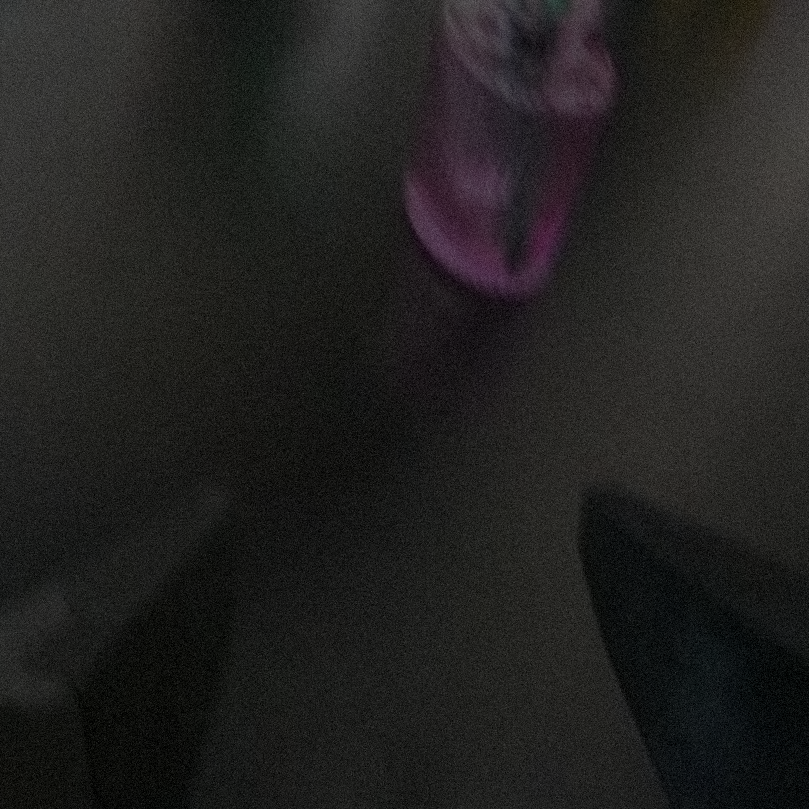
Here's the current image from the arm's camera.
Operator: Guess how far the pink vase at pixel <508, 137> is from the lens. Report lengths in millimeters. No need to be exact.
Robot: 207 mm.
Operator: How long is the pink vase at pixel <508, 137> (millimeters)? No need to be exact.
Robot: 76 mm.
